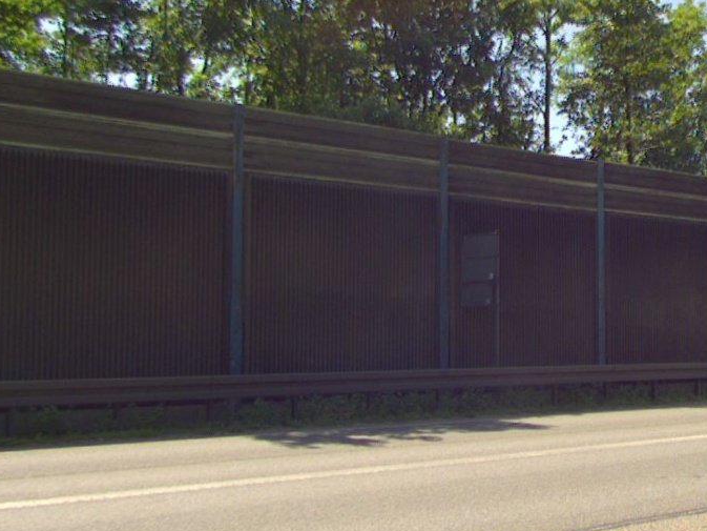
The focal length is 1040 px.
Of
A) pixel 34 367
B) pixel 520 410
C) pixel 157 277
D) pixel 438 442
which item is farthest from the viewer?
pixel 520 410

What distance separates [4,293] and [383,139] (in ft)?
21.9

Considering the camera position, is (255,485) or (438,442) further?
(438,442)

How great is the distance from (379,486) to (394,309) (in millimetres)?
8696

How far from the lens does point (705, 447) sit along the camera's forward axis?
1204 cm

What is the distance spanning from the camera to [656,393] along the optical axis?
20.1m

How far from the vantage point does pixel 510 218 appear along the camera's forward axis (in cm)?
1954

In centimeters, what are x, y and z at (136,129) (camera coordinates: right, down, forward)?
(-311, -189, 1605)

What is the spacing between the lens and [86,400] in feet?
45.6

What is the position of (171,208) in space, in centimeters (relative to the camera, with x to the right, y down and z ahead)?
(-263, -80, 1612)

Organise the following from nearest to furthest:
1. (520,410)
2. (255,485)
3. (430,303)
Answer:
1. (255,485)
2. (520,410)
3. (430,303)

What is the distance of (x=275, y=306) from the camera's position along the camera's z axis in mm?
16912

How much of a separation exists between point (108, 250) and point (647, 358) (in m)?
11.3

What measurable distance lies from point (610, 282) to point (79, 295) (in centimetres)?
1061

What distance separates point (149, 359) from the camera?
15.8 m

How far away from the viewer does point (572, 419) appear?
16002 millimetres

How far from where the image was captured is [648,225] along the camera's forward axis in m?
21.5

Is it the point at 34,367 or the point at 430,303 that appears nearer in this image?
the point at 34,367

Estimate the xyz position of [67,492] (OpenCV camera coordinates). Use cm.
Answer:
(-243, 190, 943)

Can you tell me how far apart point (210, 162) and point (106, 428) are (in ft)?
14.5

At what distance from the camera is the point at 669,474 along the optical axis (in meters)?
9.92

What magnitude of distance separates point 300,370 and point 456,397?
276 centimetres

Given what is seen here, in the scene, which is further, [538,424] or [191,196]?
[191,196]
